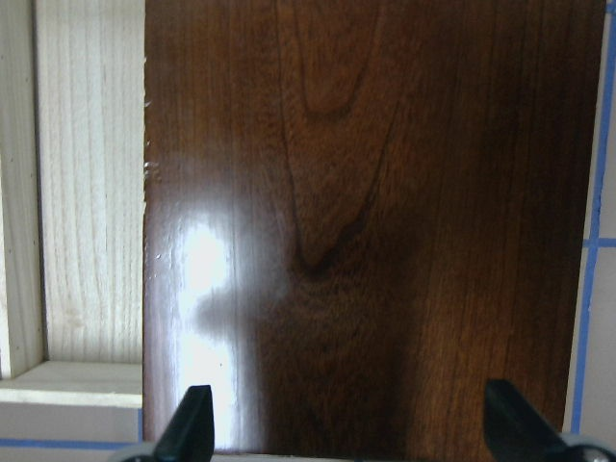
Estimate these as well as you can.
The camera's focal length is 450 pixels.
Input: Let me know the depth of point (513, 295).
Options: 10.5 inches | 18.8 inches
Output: 10.5 inches
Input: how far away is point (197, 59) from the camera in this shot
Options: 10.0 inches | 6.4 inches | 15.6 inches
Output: 10.0 inches
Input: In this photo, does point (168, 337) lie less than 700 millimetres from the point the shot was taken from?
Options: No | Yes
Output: Yes
